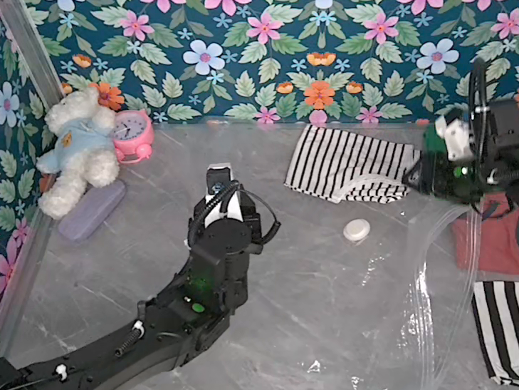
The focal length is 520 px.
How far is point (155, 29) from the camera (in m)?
1.064
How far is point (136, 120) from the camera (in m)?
1.207
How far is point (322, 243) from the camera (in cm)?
102.5
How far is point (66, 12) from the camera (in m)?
1.033
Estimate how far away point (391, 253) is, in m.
0.965
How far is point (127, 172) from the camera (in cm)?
114.5
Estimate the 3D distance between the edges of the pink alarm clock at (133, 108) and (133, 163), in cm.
13.7
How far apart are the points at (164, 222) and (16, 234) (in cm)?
30.3
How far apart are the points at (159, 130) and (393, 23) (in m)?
0.590
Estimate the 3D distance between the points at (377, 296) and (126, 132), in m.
0.659
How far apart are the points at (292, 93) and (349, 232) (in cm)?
36.3
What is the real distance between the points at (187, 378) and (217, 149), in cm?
50.9
